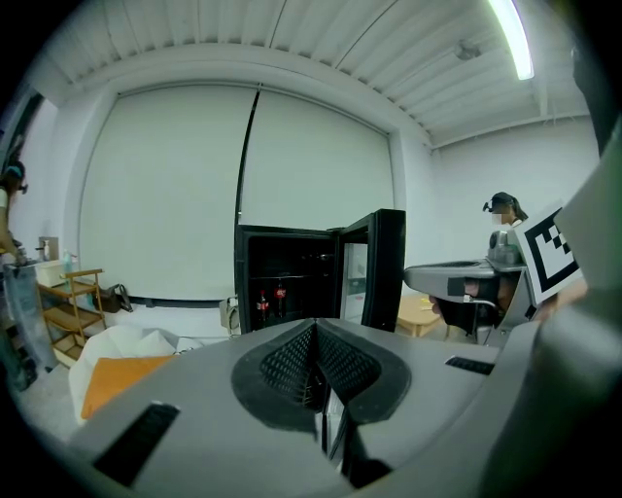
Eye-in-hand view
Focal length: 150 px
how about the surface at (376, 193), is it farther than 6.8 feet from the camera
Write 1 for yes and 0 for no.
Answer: 0
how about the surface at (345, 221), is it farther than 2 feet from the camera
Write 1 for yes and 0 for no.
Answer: 1
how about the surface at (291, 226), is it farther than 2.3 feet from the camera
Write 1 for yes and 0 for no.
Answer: 1
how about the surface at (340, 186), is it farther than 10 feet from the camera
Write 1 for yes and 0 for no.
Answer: 0
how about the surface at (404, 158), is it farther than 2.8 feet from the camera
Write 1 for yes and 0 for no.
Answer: 1
